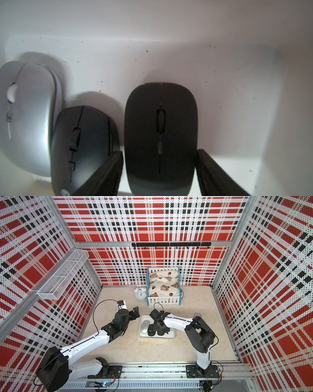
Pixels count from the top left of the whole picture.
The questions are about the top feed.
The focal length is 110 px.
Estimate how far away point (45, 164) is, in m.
0.098
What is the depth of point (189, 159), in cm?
8.2
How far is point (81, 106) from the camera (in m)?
0.092
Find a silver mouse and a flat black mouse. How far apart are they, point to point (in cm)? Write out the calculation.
Silver mouse: pixel (28, 110), depth ≈ 8.9 cm
Flat black mouse: pixel (160, 119), depth ≈ 8.1 cm
Difference in the image plane ≈ 10.7 cm
Depth difference = 8.9 - 8.1 = 0.8 cm
Straight-line distance = √(difference in the image plane² + depth difference²) = √(10.7² + 0.8²) = 10.7 cm
